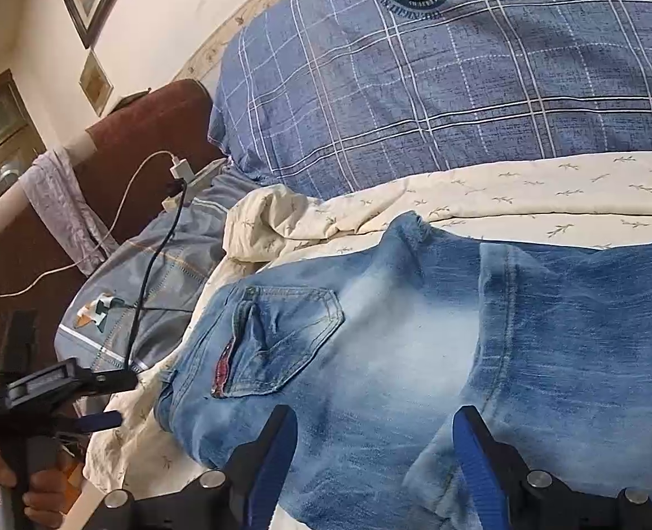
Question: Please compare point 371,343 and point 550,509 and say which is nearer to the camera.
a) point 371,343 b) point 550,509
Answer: b

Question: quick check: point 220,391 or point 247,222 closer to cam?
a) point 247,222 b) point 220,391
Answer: b

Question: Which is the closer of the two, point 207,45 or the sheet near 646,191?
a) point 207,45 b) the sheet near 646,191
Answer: b

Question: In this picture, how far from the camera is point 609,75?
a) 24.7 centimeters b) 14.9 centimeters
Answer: a

